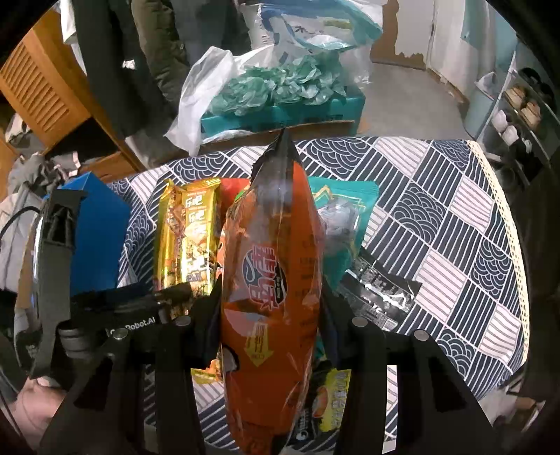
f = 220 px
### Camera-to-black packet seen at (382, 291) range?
Approx. 19.4 cm

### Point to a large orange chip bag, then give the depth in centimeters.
(273, 280), 8.5 cm

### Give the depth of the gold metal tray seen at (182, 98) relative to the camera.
No gold metal tray in view

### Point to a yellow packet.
(333, 396)

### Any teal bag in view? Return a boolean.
True

